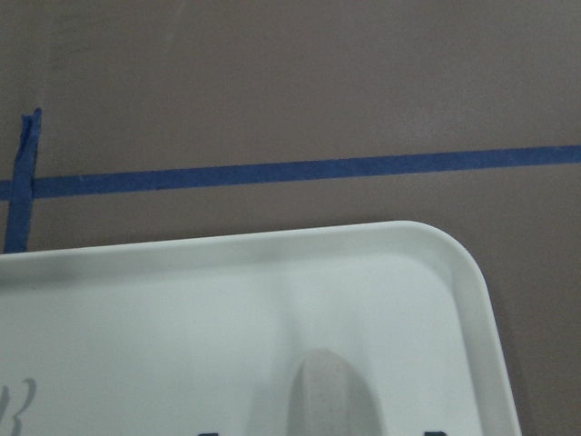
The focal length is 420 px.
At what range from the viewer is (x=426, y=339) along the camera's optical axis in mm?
180

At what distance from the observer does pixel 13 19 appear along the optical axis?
0.216m

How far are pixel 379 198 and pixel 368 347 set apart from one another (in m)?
0.068

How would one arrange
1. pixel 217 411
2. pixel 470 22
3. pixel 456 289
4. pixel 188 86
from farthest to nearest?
pixel 470 22 → pixel 188 86 → pixel 456 289 → pixel 217 411

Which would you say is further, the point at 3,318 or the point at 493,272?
the point at 493,272

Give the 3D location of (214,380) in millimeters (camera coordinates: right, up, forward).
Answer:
(-30, -64, 169)

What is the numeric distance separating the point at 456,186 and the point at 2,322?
0.207m

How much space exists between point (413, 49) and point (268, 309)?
0.515ft

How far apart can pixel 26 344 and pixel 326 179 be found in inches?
5.66

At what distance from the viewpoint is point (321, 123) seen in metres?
0.209

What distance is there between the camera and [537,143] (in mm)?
213

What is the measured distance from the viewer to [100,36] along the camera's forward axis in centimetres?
21.6

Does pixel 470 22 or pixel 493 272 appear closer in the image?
pixel 493 272

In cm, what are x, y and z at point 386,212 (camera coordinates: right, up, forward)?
(4.4, 0.4, 19.6)

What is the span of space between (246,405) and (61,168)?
0.133 meters

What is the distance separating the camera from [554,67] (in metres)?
0.229

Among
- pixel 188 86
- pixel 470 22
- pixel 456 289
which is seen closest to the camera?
pixel 456 289

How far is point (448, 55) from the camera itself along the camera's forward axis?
22.7 cm

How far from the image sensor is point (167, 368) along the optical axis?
169 mm

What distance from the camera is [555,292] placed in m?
0.190

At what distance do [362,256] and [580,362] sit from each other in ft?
0.339

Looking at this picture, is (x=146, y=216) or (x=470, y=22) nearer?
(x=146, y=216)

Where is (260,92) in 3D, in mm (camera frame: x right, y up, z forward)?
(-15, 64, 212)
